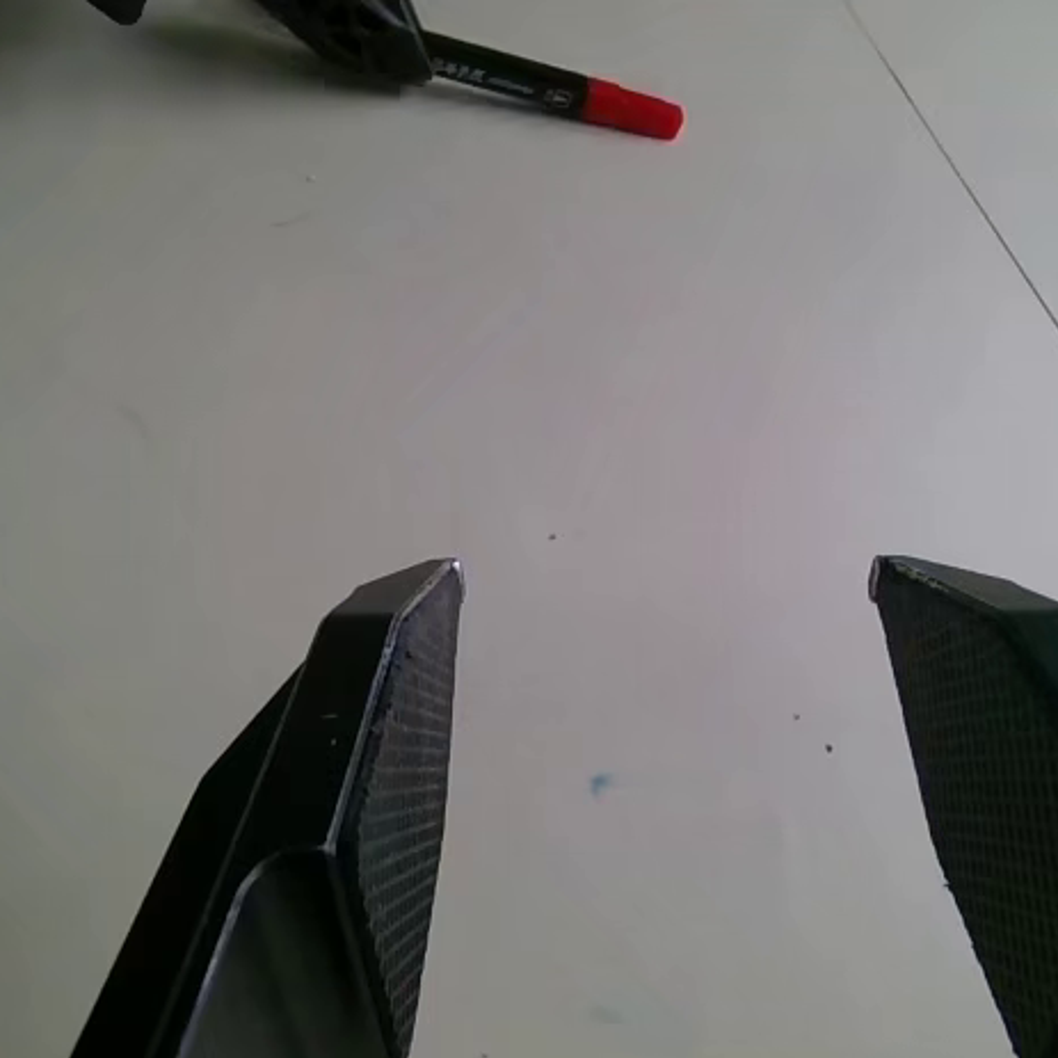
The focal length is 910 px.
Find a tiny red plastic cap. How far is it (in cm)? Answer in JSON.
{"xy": [620, 108], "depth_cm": 29.3}
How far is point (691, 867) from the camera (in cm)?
16.6
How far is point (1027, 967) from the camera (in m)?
0.070
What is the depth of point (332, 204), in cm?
26.1
